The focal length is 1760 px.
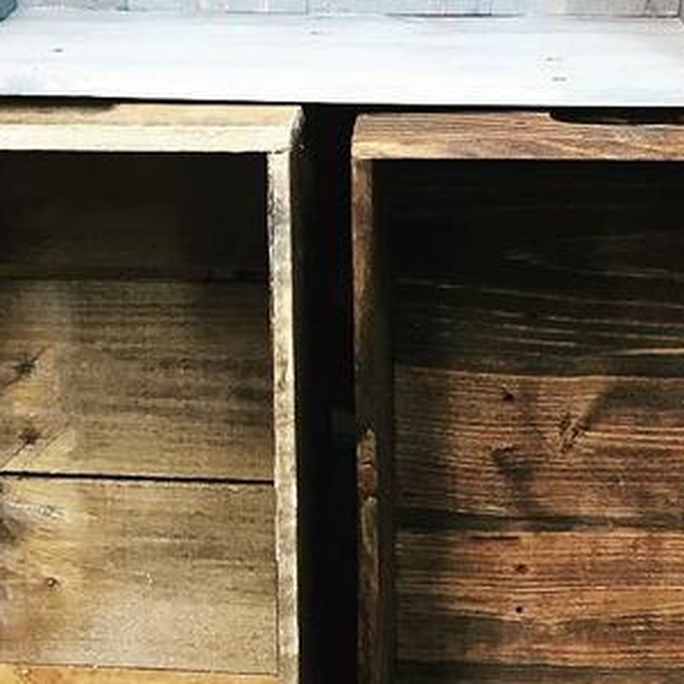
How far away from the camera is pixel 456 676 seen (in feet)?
4.32

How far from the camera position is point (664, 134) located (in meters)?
0.96

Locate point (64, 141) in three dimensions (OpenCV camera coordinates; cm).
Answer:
(-15, -11, 96)

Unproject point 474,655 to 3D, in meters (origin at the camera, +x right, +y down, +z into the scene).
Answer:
(0.10, 0.23, 1.32)

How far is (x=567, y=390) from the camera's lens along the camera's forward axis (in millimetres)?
1257

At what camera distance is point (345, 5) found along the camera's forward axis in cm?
122

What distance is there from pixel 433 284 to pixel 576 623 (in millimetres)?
280

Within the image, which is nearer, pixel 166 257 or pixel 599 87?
pixel 599 87

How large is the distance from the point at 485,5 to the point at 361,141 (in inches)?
11.7

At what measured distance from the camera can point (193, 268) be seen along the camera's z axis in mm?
1268

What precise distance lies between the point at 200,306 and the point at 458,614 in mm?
295

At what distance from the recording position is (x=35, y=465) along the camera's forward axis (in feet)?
4.34

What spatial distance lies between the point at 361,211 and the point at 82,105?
187mm

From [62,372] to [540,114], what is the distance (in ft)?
1.51

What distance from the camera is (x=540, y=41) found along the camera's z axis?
1119mm

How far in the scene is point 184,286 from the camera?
50.1 inches

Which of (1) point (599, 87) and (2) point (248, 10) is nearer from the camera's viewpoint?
(1) point (599, 87)

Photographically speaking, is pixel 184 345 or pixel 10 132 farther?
pixel 184 345

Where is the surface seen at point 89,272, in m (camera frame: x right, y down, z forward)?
(-0.18, -0.05, 1.28)

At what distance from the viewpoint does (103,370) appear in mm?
1294

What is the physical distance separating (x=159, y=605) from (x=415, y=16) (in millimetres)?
488
